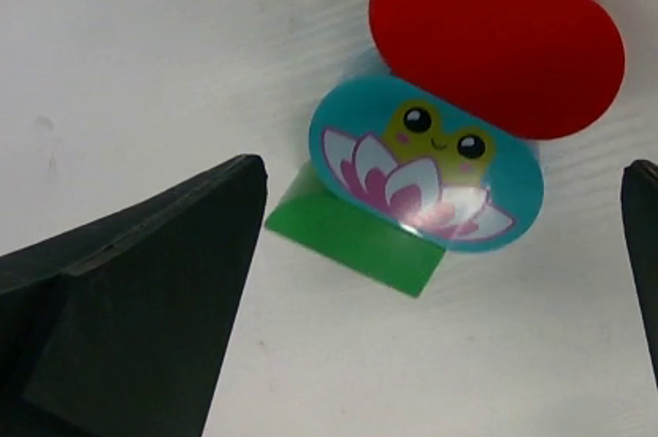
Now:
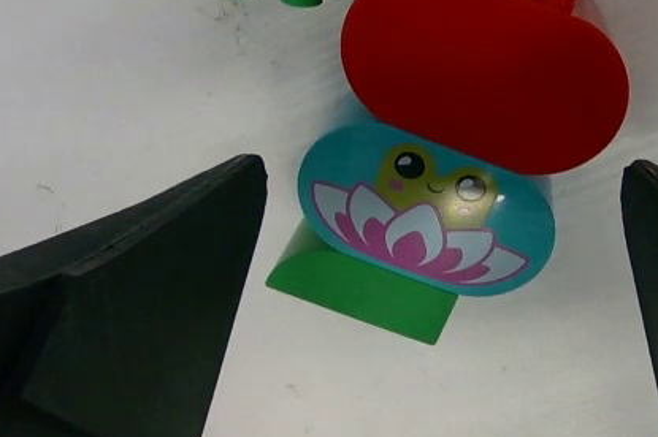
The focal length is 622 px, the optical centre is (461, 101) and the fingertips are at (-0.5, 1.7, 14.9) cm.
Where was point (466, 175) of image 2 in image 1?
[469, 134]
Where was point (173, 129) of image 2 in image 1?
[184, 75]
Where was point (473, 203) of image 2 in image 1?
[471, 162]
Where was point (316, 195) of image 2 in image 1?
[325, 141]
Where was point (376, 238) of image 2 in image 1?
[376, 187]
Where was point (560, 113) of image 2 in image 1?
[562, 82]
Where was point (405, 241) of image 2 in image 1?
[403, 193]
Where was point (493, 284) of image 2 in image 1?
[480, 241]
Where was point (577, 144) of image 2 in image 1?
[574, 113]
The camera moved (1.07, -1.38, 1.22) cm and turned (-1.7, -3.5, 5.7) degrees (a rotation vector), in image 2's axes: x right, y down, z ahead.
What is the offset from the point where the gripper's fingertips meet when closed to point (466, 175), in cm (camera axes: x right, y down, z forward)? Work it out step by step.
In image 1: (469, 134)
Lens distortion: small
Corrected for the turn = (469, 134) rotated by (1.7, 3.5, -5.7) degrees = (509, 113)
Parallax in y = 113 − 175 = -62 px
Pixels from centre = 113 − 101 = 12 px
Depth = (focal length × move down − pixels from centre × move ahead) ÷ parallax = (622 × (-1.38) − 12 × 1.22) ÷ (-62) = (-858.36 − 14.64) ÷ (-62) = -873 ÷ (-62) = 14.1 cm
Right of the camera = (x − centre x) × depth ÷ focal length = (466 − 461) × 14.1 ÷ 622 = 0.1 cm
Down from the camera = (y − centre y) × depth ÷ focal length = (175 − 101) × 14.1 ÷ 622 = 1.7 cm
From the fingertips = (right, down, depth) − fingertips = (0.1, 1.7, 14.1) − (-0.5, 1.7, 14.9) = (0.6, 0.0, -0.8) cm
Between the fingers? yes
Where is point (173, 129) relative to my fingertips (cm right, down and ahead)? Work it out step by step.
In image 1: (184, 75)
Lens distortion: small
Corrected for the turn = (184, 75) rotated by (1.7, 3.5, -5.7) degrees = (226, 83)
Parallax in x = 226 − 173 = 53 px
Pixels from centre = 226 − 461 = -235 px
Depth = (focal length × move right − pixels from centre × move ahead) ÷ parallax = (622 × 1.07 − (-235) × 1.22) ÷ 53 = (665.54 − (-286.7)) ÷ 53 = 952.24 ÷ 53 = 18.0 cm
Right of the camera = (x − centre x) × depth ÷ focal length = (173 − 461) × 18.0 ÷ 622 = -8.3 cm
Down from the camera = (y − centre y) × depth ÷ focal length = (129 − 101) × 18.0 ÷ 622 = 0.8 cm
From the fingertips = (right, down, depth) − fingertips = (-8.3, 0.8, 18.0) − (-0.5, 1.7, 14.9) = (-7.8, -0.9, 3.1) cm
Between the fingers? no
